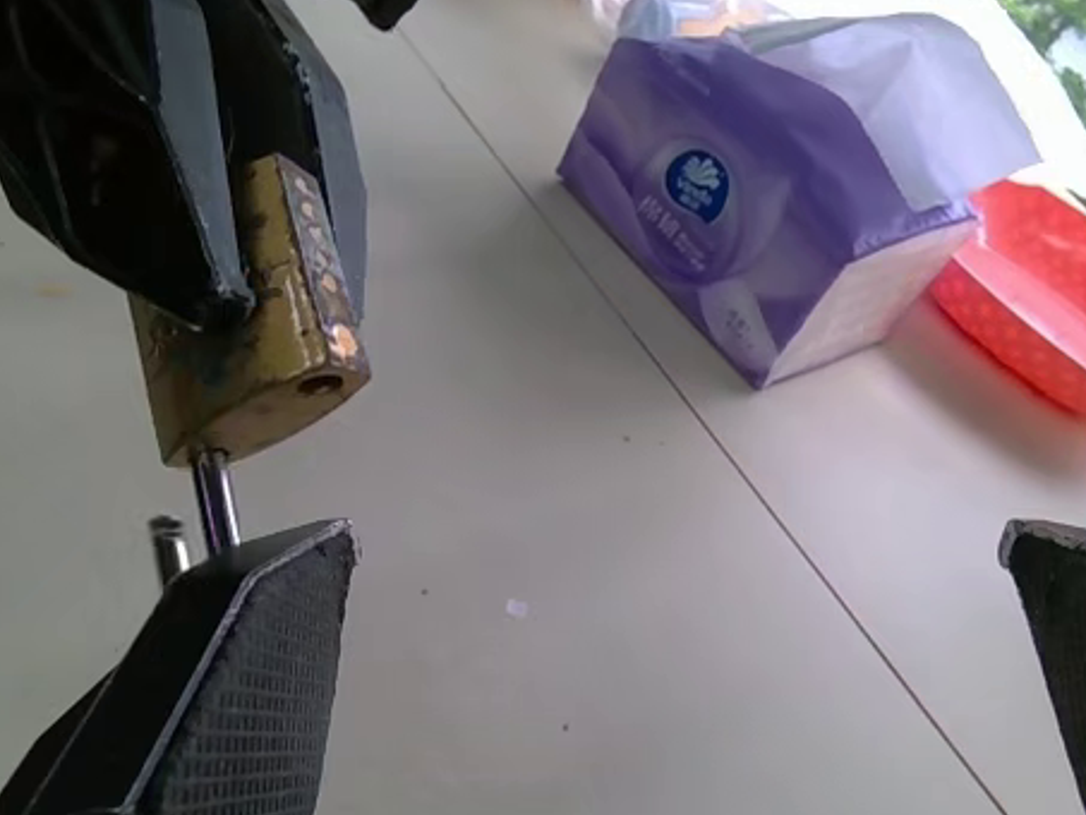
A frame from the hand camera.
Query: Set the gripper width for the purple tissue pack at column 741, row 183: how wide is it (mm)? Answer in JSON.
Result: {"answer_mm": 95}
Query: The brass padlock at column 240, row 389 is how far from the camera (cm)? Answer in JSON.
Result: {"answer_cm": 10.4}
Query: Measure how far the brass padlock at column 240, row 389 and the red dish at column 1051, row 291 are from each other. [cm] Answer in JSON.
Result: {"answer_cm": 52.2}
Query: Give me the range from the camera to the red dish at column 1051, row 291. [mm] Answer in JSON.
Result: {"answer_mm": 509}
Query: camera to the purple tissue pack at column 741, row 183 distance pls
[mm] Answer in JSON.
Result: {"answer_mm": 340}
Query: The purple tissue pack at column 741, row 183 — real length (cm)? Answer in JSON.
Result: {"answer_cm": 15.8}
